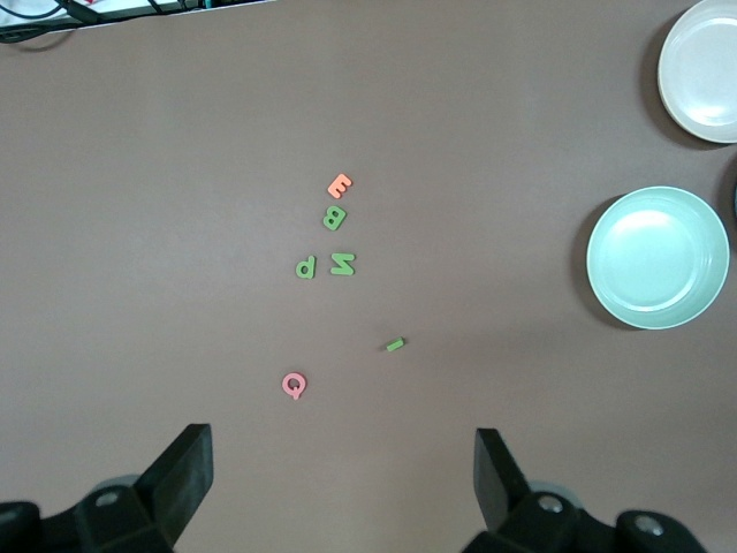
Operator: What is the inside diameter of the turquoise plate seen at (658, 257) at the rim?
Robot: Approximately 18.4 centimeters.
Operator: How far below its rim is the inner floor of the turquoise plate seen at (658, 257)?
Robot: Approximately 1.9 centimeters.
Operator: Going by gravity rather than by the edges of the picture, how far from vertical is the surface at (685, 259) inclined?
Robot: Approximately 87°.
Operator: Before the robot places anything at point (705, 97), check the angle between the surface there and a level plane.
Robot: Approximately 0°.
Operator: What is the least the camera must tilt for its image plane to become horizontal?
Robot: Approximately 2°.
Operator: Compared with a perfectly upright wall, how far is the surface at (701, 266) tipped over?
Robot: Approximately 62°.
